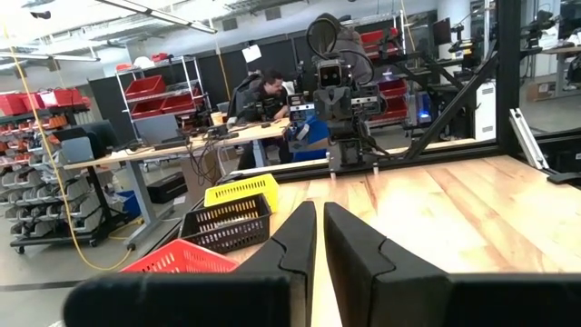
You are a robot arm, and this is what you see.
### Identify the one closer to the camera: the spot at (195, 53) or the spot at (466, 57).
The spot at (466, 57)

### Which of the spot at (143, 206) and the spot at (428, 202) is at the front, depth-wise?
The spot at (428, 202)

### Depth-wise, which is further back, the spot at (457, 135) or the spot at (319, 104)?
The spot at (457, 135)

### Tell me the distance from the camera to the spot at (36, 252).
Roughly 2.72m

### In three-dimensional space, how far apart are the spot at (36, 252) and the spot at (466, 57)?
Roughly 4.54m

